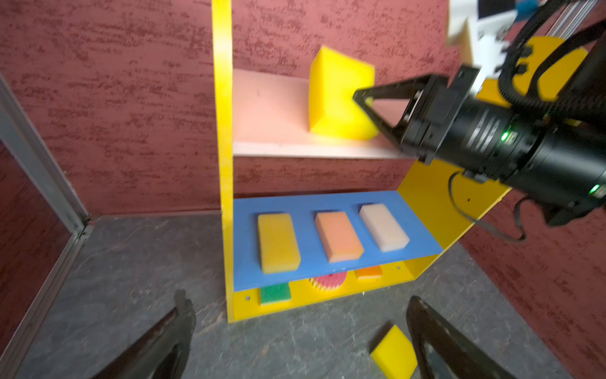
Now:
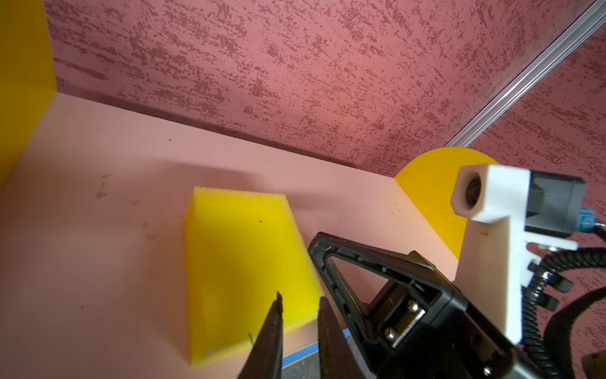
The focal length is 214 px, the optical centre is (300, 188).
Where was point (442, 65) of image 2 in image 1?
out of view
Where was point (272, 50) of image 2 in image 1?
[324, 18]
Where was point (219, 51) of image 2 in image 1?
[291, 31]
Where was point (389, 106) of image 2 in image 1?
[434, 37]
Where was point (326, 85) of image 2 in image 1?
[369, 34]
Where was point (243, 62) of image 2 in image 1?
[306, 34]
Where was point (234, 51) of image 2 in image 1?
[299, 28]
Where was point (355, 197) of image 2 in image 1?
hidden
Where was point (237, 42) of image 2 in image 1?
[301, 21]
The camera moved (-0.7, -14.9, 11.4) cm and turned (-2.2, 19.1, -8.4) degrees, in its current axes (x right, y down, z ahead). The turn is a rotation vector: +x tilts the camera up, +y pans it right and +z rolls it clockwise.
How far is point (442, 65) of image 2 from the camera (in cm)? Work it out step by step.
Same point in image 1: out of view, so can't triangulate
Depth ~ 41.4 cm
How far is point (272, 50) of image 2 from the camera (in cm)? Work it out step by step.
Same point in image 1: (324, 18)
Lens distortion: small, but non-square pixels can throw off triangulation
Depth ~ 28.3 cm
